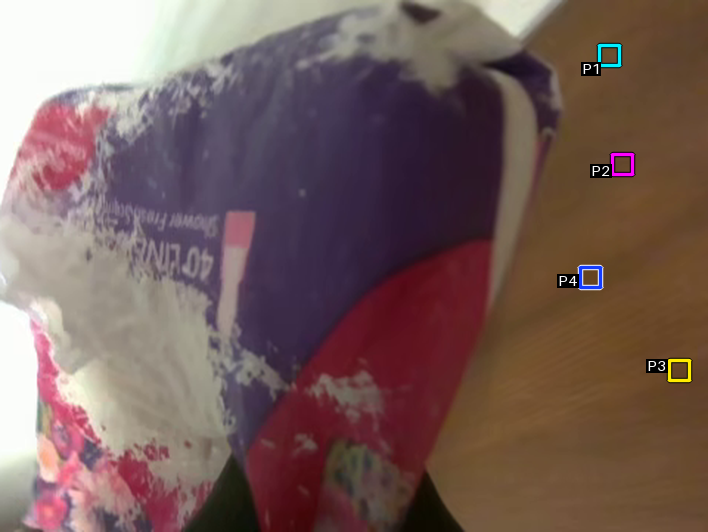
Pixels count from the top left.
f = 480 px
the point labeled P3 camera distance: 170 mm.
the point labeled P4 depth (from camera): 192 mm.
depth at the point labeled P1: 193 mm.
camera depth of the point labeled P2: 187 mm.
